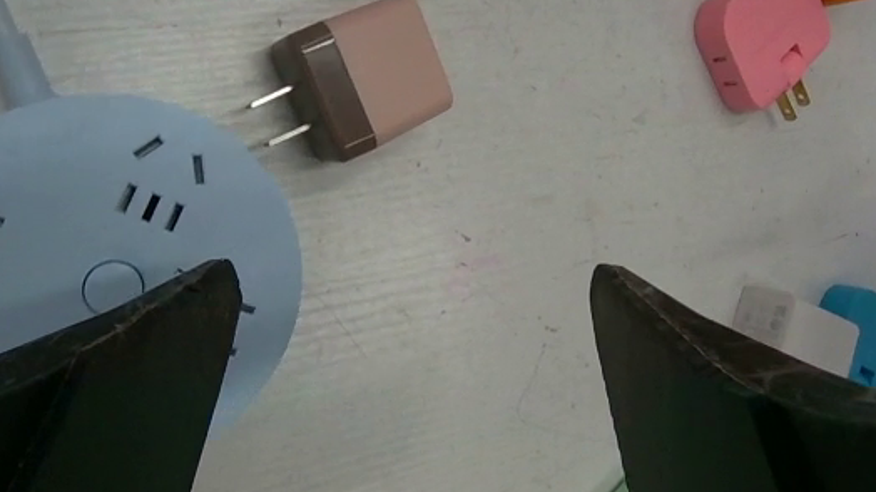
<question>If tape were laid horizontally from the left edge of the picture, which would it reach only using more tape, the blue round socket block @ 74,203 or the white adapter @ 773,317?
A. the blue round socket block
B. the white adapter</question>
<answer>B</answer>
<question>In a top-to-bottom list of what's in the photo, would the blue round socket block @ 74,203 be placed ahead of the white adapter?
A. no
B. yes</question>
<answer>B</answer>
<question>Suppose scene points in front of the lens get negative z values. Which object's z is the maximum of the two, the blue round socket block @ 74,203 or the pink round socket block @ 761,30?
A. the blue round socket block
B. the pink round socket block</question>
<answer>A</answer>
<question>Suppose a robot must pull the pink round socket block @ 761,30, not push it, so it ends up further off-centre in the image. Which side of the pink round socket block @ 761,30 should the gripper hold, right or left?
A. right
B. left</question>
<answer>A</answer>
<question>Taking horizontal pixel position as a number rising toward the right, does the blue round socket block @ 74,203 score lower than the white adapter?
A. yes
B. no</question>
<answer>A</answer>
<question>In a horizontally flipped copy of this image, which side of the plug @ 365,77 would the pink round socket block @ 761,30 be on, right or left?
A. left
B. right</question>
<answer>A</answer>
